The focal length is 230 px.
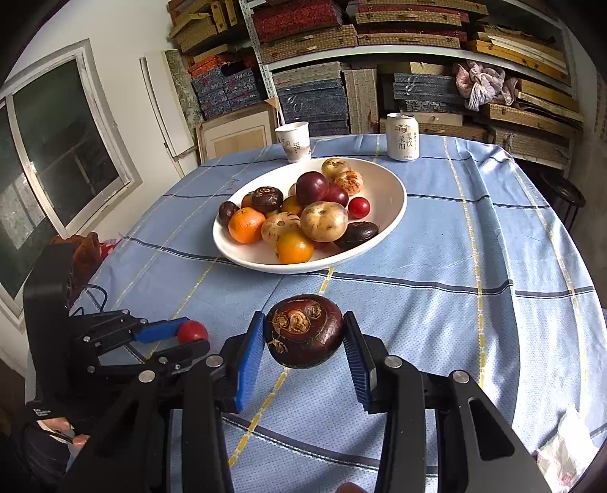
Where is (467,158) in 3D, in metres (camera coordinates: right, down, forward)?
(0.329, -0.204, 0.358)

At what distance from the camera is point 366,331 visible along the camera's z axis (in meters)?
0.187

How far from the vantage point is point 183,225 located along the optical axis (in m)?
0.402

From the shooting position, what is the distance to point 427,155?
403 millimetres

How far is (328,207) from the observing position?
213 millimetres

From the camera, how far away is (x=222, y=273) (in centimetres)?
27.7

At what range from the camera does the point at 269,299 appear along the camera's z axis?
23.3 centimetres

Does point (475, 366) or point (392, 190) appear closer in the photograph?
point (475, 366)

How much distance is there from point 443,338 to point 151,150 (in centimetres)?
165.1

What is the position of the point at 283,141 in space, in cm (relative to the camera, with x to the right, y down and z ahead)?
(-4.6, -24.8, 45.1)

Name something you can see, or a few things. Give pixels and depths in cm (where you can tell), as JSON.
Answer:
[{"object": "paper cup", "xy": [293, 141], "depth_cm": 44.4}, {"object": "white drink can", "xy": [402, 137], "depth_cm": 35.8}, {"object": "white oval bowl", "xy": [383, 181], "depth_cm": 30.3}, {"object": "dark brown water chestnut", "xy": [304, 330]}]

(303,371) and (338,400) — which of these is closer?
(338,400)

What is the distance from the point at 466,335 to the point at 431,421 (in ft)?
0.262

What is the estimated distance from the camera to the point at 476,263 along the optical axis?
0.661 ft

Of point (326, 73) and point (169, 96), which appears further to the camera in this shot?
point (169, 96)

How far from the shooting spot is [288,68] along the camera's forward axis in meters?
1.007

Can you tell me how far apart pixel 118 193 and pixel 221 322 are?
1.403 meters

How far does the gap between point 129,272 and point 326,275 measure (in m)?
0.356
